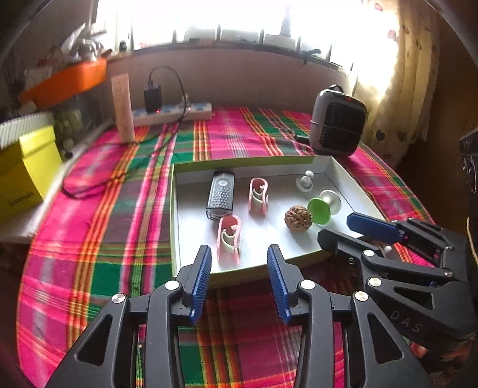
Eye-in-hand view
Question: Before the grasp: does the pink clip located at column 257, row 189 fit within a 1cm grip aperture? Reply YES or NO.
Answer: NO

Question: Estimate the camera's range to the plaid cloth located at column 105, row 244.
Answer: approx. 16cm

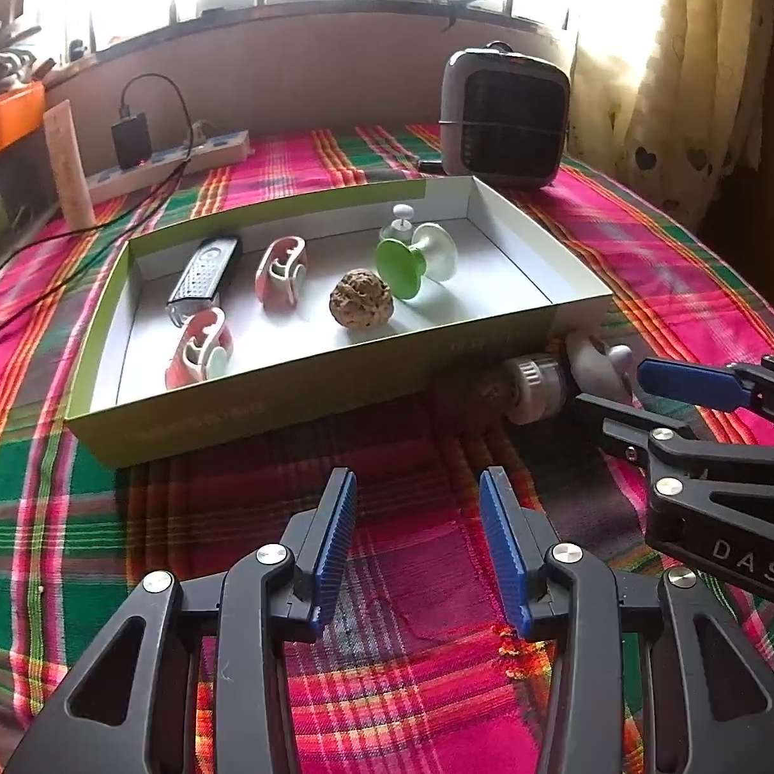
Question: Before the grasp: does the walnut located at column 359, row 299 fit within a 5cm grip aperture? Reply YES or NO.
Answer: YES

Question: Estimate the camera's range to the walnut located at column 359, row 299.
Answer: approx. 17cm

